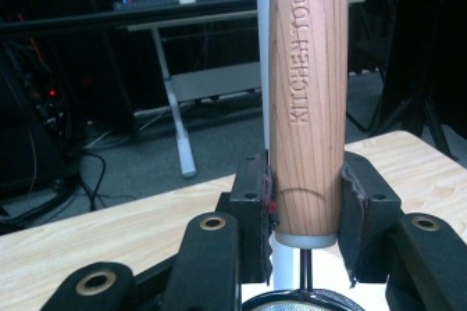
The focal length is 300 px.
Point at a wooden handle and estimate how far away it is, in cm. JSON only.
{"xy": [307, 21], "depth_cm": 8.7}
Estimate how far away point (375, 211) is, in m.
0.075
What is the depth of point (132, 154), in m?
1.664
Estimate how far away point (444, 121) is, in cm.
151.1
